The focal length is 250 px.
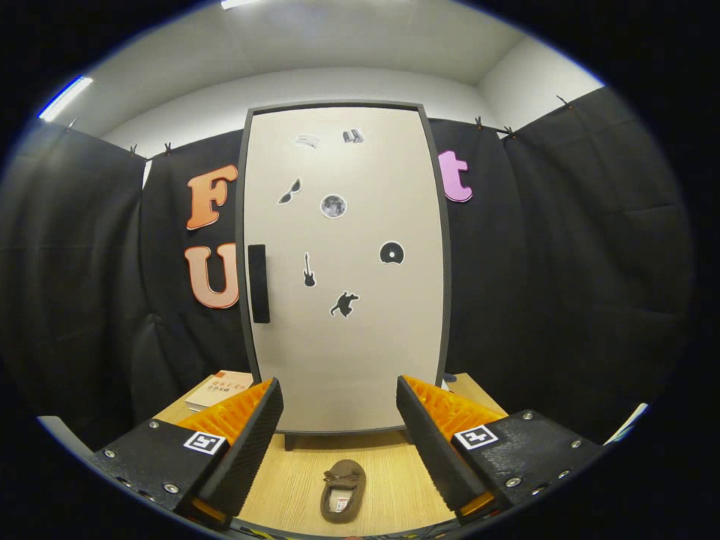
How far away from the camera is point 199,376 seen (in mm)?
812

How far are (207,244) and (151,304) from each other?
42.1 centimetres

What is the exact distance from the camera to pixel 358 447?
387 mm

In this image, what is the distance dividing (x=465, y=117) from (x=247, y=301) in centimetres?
149.6

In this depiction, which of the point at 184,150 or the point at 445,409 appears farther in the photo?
the point at 184,150

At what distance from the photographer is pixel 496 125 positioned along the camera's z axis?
968 mm

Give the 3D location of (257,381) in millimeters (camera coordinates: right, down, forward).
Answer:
(-176, 224, 363)

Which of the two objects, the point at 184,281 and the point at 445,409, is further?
the point at 184,281

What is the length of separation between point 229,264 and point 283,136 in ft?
2.106

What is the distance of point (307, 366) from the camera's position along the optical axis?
0.375m

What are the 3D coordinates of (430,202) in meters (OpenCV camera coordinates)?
(0.125, -0.135, 0.403)

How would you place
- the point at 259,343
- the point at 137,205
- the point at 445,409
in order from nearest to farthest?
the point at 445,409 → the point at 259,343 → the point at 137,205

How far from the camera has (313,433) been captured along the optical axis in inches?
14.47

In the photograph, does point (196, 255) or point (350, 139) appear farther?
point (196, 255)

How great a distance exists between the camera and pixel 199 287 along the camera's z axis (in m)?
0.829

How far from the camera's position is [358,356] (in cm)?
38.6

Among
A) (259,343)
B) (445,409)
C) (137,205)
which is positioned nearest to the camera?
(445,409)

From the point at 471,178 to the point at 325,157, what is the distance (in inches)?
32.39

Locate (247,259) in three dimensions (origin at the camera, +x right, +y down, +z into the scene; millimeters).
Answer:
(-173, -19, 354)

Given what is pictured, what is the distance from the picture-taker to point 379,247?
392 millimetres

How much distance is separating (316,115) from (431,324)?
49.5cm

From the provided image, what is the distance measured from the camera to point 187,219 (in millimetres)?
818

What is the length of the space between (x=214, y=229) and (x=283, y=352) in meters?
0.727
